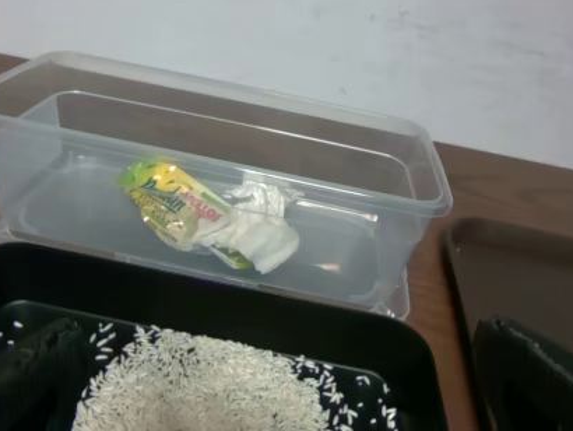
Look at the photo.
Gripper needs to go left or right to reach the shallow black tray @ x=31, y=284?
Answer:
Left
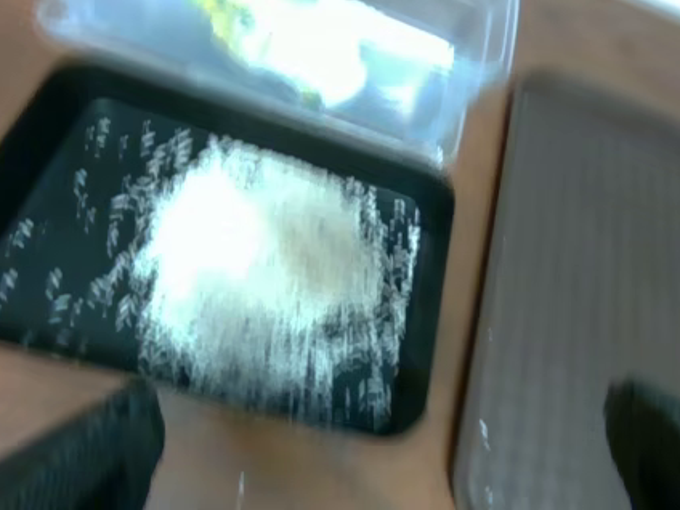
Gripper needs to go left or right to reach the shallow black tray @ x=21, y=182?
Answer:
Left
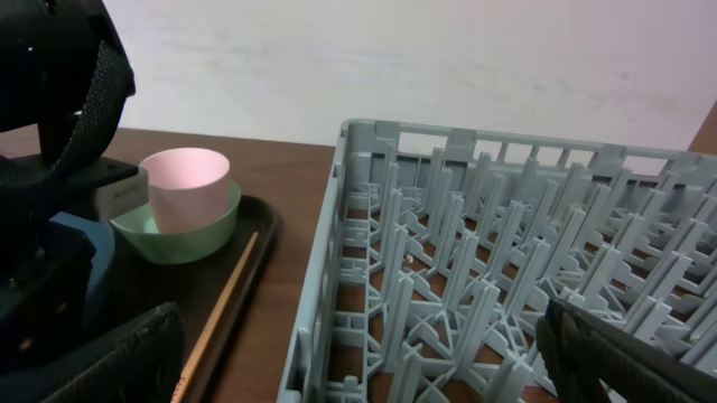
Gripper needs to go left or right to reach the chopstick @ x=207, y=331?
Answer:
Left
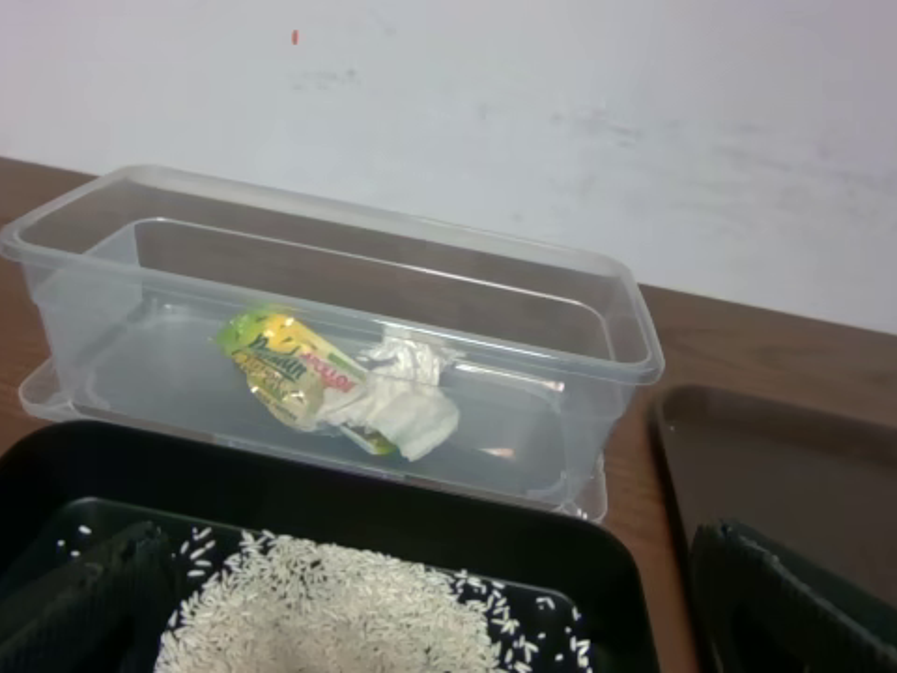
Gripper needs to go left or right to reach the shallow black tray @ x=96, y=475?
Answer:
Left
